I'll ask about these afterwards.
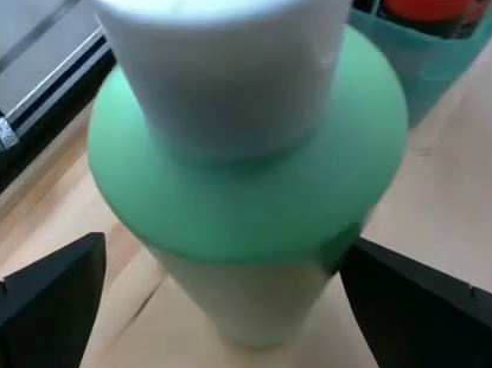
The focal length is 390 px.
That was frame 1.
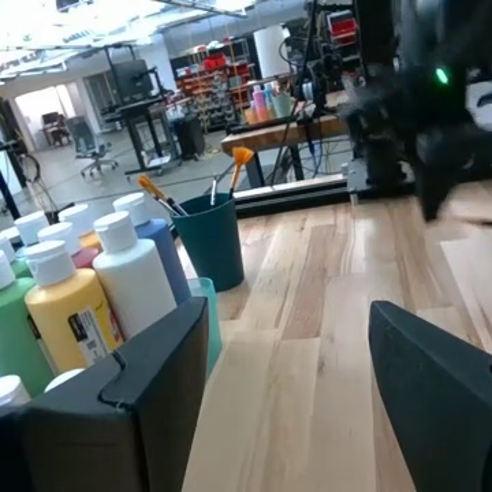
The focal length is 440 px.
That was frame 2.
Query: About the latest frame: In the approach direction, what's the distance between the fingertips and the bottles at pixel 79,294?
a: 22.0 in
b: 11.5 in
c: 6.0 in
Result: c
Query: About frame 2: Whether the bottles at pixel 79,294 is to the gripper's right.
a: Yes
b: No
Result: b
